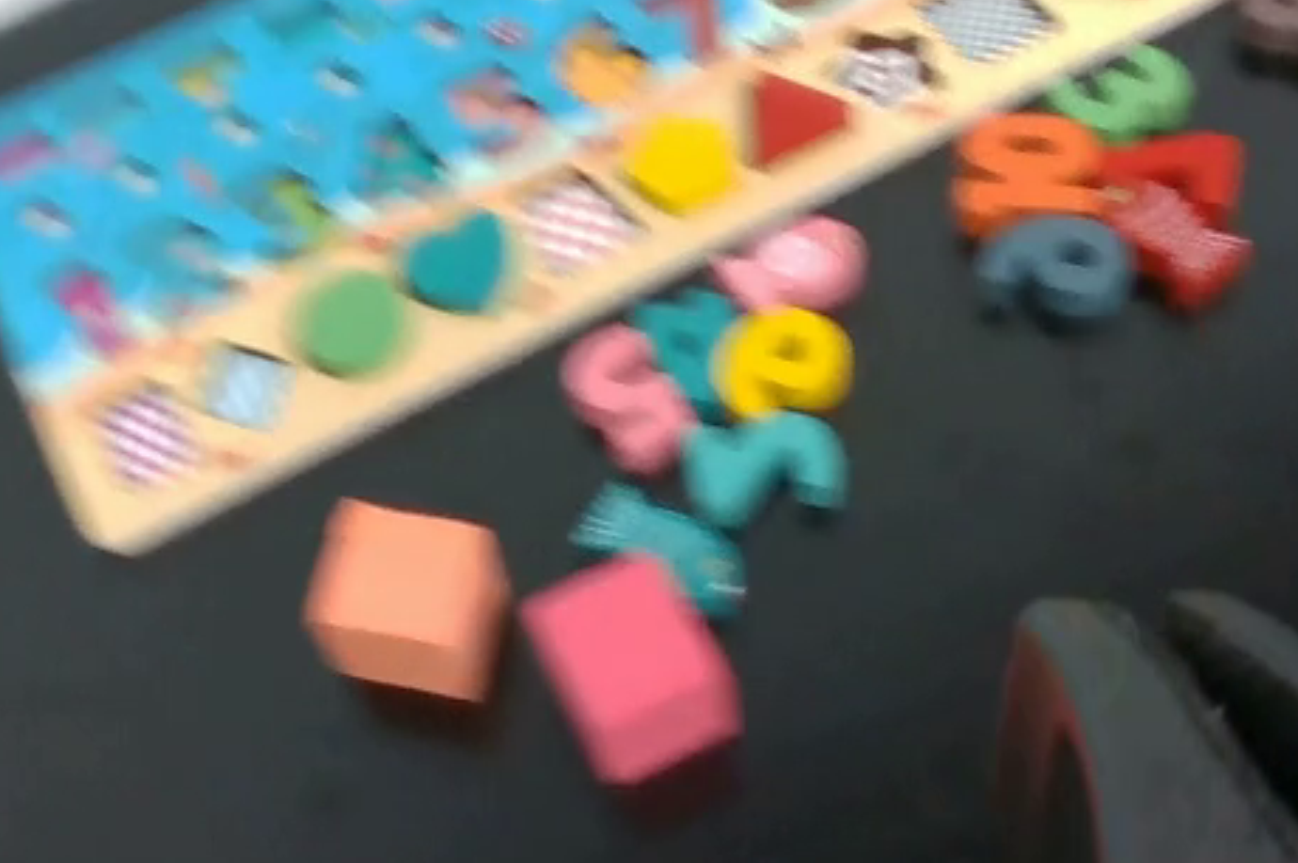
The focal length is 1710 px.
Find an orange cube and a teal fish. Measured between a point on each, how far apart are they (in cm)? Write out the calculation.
Orange cube: at (404, 610), depth: about 43.3 cm
Teal fish: at (625, 523), depth: about 46.1 cm
Difference across the image: about 6.1 cm
Depth difference = 46.1 - 43.3 = 2.8 cm
Straight-line distance = sqrt(difference across the image^2 + depth difference^2) = sqrt(6.1^2 + 2.8^2) = 6.7 cm
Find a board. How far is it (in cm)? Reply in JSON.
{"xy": [153, 201], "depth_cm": 56.1}
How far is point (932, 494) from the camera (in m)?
0.463
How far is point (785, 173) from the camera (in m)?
0.531
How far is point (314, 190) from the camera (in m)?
0.554
